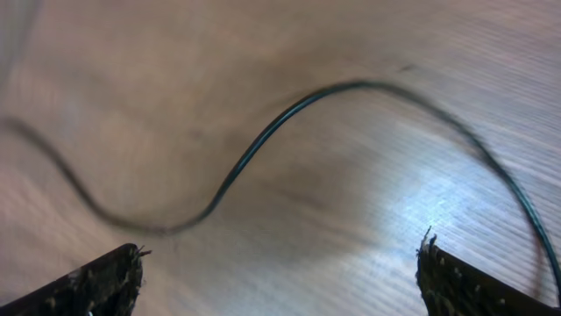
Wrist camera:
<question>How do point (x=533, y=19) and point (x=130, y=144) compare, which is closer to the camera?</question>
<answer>point (x=533, y=19)</answer>
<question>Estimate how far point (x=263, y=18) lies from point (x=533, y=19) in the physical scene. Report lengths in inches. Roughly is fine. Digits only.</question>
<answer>8</answer>
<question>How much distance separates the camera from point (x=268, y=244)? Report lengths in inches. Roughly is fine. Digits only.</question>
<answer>9</answer>
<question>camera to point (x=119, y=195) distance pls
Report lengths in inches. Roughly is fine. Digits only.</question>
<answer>10</answer>
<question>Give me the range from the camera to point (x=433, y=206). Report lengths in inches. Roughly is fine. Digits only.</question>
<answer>8</answer>
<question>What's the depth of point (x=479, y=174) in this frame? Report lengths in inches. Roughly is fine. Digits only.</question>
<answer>8</answer>
